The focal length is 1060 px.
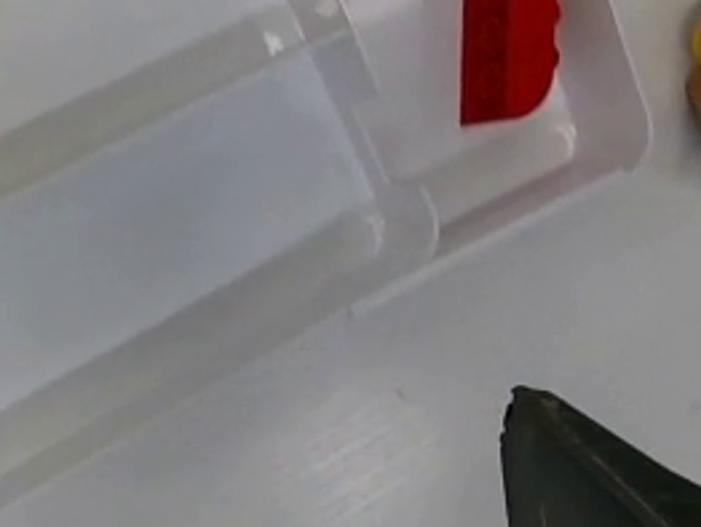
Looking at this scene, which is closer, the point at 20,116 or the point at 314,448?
the point at 20,116

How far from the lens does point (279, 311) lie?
370mm

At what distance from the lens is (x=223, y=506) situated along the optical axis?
14.45 inches

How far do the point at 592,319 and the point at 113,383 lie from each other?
0.197 metres

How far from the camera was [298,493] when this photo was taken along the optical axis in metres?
0.379

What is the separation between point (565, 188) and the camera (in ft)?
1.291

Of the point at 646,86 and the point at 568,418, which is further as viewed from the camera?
the point at 646,86

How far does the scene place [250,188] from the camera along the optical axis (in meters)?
0.363

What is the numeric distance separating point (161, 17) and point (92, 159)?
53 mm

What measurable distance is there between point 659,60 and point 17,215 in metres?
0.265

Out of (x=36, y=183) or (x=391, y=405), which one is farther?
(x=391, y=405)

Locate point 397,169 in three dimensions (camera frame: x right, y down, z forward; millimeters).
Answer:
(16, -34, 383)

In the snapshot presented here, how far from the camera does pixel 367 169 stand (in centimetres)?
37.9

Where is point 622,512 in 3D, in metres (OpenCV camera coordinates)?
(0.025, 0.023, 0.097)

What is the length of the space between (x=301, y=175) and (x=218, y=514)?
4.85 inches

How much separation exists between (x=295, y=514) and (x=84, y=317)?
0.107 m

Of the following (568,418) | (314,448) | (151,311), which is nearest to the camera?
(568,418)

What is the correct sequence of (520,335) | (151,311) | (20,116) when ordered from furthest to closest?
(520,335)
(151,311)
(20,116)

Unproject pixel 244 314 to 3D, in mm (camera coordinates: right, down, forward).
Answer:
(-37, 18, 364)

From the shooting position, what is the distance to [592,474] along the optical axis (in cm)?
10.7

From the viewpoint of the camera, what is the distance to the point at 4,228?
32.7 cm

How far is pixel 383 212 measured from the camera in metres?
0.382

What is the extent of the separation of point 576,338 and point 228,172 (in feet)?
0.528
